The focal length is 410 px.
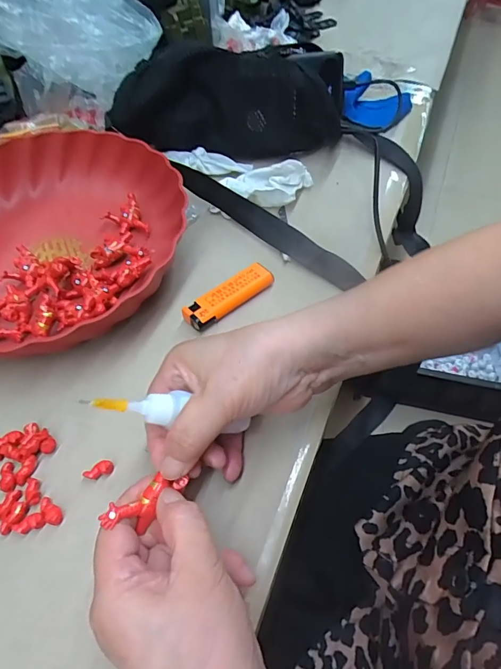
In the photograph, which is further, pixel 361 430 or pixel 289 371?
pixel 361 430

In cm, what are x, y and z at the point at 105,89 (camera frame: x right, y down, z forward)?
(-14.7, -24.8, 41.8)

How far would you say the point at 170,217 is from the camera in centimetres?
38.3

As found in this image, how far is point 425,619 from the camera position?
0.659ft

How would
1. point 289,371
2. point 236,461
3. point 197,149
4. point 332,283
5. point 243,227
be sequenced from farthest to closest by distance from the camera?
point 197,149 → point 243,227 → point 332,283 → point 236,461 → point 289,371

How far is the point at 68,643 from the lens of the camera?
214 millimetres

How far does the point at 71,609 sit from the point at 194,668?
0.098m

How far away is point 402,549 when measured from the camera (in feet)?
0.894

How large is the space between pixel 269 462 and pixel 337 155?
36.6 centimetres

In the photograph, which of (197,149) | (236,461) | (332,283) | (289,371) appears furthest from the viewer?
(197,149)

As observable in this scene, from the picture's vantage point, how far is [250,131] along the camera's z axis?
1.475 ft

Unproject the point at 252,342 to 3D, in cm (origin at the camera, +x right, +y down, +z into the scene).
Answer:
(0.1, 0.4, 23.1)

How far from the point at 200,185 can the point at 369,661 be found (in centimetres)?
42.4

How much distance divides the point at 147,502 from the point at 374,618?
215mm

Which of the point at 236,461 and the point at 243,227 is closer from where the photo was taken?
the point at 236,461

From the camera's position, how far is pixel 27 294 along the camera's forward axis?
34.7 centimetres

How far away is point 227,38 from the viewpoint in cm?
63.9

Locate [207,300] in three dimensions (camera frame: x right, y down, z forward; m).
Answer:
(-0.035, -0.028, 0.332)

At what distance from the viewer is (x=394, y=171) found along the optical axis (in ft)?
1.500

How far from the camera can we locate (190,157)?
454 millimetres

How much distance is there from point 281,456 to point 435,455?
186 millimetres

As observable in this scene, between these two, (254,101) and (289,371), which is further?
(254,101)

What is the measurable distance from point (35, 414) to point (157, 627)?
177mm
